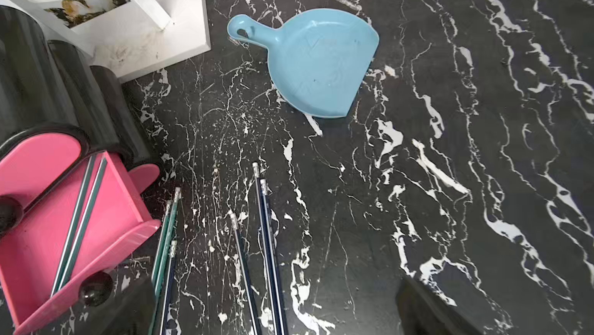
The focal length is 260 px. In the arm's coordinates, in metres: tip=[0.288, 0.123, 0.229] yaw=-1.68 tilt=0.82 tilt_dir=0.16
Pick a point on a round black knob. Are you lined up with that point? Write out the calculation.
Round black knob: at (1, 212)
Where the gripper would land if lowered vertically: (330, 253)
Gap right in the image ≈ -0.277 m
Gap up in the image ≈ 0.035 m
Image right, in the arm's axes = (cos(yaw), sin(yaw)) = (cos(-1.68), sin(-1.68)) = (-0.109, -0.994)
Image up, in the arm's axes = (-sin(yaw), cos(yaw)) = (0.994, -0.109)
Move = gap right * image right + gap up * image up = -0.277 * (-0.109, -0.994) + 0.035 * (0.994, -0.109) = (0.065, 0.272) m
Target = tip + move = (0.288, 0.123) + (0.065, 0.272) = (0.353, 0.395) m
Distance to move = sqrt(0.065^2 + 0.272^2) = 0.280 m
Lined up (within 0.02 m)? 0.280 >= 0.02, so no
